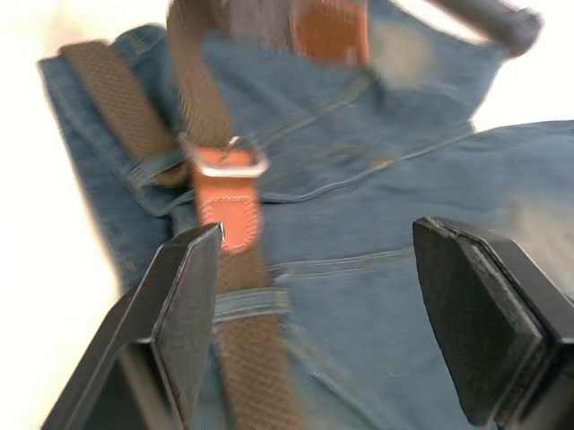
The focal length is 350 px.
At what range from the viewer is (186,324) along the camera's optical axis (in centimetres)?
6.9

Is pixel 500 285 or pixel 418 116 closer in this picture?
pixel 500 285

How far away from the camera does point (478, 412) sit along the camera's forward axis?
0.069 metres

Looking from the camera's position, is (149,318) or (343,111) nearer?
(149,318)

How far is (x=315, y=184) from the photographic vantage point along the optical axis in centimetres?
22.3

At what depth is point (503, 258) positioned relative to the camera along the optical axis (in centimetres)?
6.8

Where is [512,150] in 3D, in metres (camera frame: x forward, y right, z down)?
(0.309, 0.199, -0.055)

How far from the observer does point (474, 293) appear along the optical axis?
0.068m

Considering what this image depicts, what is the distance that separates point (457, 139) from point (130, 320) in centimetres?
29.9

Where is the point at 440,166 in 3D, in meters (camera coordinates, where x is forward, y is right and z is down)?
(0.272, 0.119, -0.036)

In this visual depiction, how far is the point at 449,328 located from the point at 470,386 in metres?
0.012

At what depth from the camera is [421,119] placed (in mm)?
288

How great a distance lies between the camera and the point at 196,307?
0.076 m

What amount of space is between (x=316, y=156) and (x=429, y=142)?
0.106 meters

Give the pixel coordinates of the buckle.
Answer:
(228, 162)

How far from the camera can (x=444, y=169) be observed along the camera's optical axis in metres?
0.271

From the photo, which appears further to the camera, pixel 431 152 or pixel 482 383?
pixel 431 152
